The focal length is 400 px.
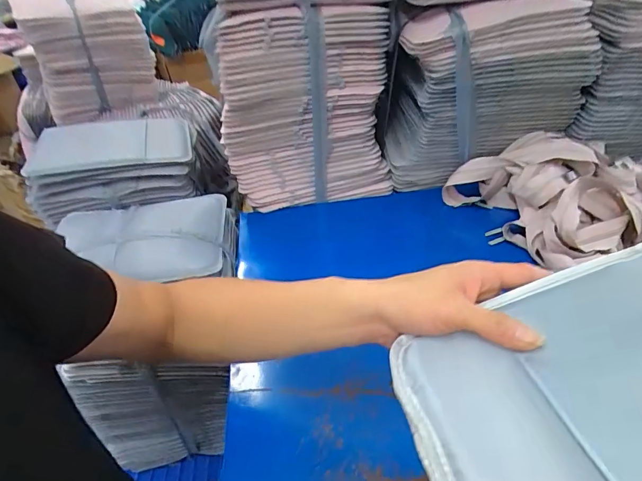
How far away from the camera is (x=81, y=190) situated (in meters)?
0.751

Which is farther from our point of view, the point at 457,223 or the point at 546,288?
the point at 457,223

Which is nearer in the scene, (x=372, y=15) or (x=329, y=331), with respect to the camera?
(x=329, y=331)

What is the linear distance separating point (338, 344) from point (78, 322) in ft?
0.678

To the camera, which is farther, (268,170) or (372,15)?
(268,170)

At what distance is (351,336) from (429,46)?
51.5cm

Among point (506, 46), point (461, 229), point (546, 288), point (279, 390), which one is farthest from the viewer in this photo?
point (461, 229)

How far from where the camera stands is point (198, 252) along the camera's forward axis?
600mm

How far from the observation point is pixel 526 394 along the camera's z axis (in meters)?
0.274

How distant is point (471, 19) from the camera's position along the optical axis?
638 mm

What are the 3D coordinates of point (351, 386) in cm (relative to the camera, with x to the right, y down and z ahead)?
(3.6, 17.3, 47.0)

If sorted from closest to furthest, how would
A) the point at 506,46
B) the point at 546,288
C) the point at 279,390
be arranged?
the point at 546,288, the point at 279,390, the point at 506,46

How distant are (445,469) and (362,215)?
22.78 inches

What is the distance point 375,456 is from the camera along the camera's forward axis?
40.5 centimetres

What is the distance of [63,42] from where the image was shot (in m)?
1.064

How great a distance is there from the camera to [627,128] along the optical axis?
0.753 meters

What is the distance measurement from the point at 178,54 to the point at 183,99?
124.4 cm

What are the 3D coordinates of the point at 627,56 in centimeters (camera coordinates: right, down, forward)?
(53.2, -31.8, 68.9)

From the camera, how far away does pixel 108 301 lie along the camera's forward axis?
0.315 metres

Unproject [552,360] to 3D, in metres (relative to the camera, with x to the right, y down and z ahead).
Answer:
(0.164, 0.085, 0.282)

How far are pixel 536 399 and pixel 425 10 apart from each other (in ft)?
2.129

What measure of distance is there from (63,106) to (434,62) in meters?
0.999

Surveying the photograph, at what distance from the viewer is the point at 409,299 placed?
307 millimetres
